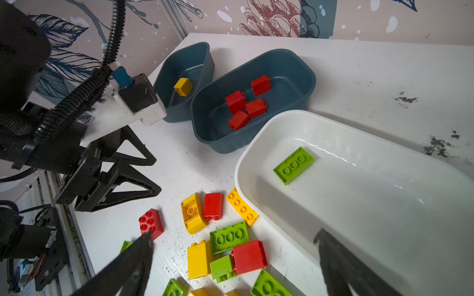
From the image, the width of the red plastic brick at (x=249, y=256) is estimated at 4 cm.
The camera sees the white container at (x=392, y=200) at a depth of 22 cm.
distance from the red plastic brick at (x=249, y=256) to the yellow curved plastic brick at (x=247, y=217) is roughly 5 cm
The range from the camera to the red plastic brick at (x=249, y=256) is 23 cm.
